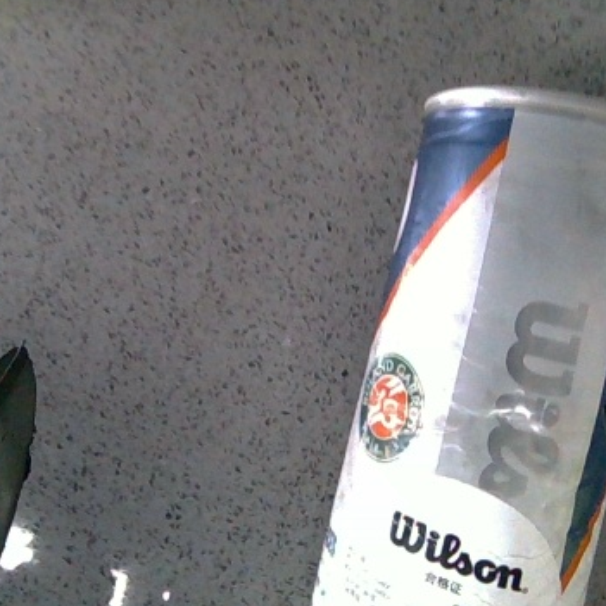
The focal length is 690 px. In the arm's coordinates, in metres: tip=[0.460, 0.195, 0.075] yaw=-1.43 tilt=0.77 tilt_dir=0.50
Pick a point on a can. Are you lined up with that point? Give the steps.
Can: pixel (472, 492)
Spot straight below the gripper: (392, 361)
Error right in the image ≈ 0.021 m
Error up in the image ≈ -0.032 m
Image right, in the arm's axes = (cos(yaw), sin(yaw)) = (cos(-1.43), sin(-1.43)) = (0.140, -0.990)
Image up, in the arm's axes = (-sin(yaw), cos(yaw)) = (0.990, 0.140)
Move = error right × image right + error up × image up = 0.021 × (0.140, -0.990) + (-0.032) × (0.990, 0.140) = (-0.029, -0.025) m
Goal = tip + move = (0.460, 0.195) + (-0.029, -0.025) = (0.431, 0.170) m
Distance to move = √((-0.029)² + (-0.025)²) = 0.038 m
Lined up (within 0.02 m)? 0.038 ≥ 0.02, so no
